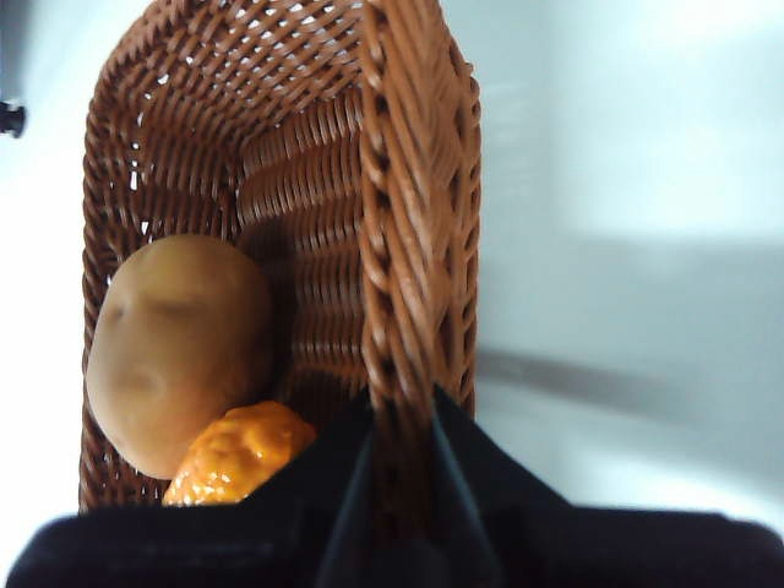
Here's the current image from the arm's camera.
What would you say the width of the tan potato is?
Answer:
7.8 cm
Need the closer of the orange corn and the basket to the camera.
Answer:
the basket
